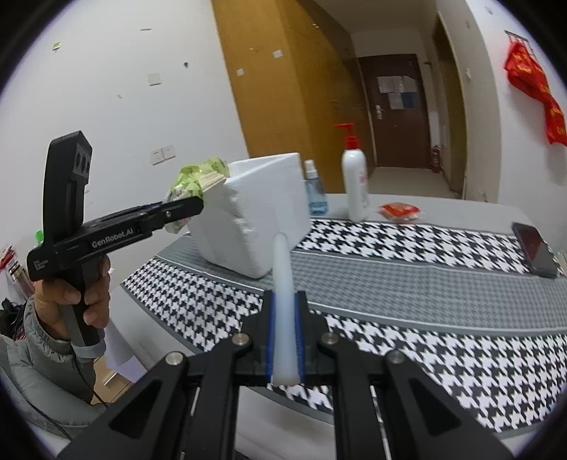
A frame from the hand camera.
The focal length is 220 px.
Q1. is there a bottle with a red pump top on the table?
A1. yes, there is

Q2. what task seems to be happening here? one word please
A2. cleaning

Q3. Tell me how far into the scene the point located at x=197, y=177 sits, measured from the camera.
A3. 0.206 metres

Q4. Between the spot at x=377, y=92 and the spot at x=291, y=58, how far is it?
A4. 2.574 metres

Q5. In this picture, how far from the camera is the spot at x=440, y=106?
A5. 2.003 metres

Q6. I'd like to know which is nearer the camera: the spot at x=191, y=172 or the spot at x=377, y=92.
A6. the spot at x=191, y=172

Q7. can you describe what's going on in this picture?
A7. someone is holding a black hand-held gripper over a table covered with a black, white and grey patterned cloth. there's a white bin, a couple of bottles and a small red packet on the table. behind it are white walls, a tall brownish-yellow panel and a dark door.

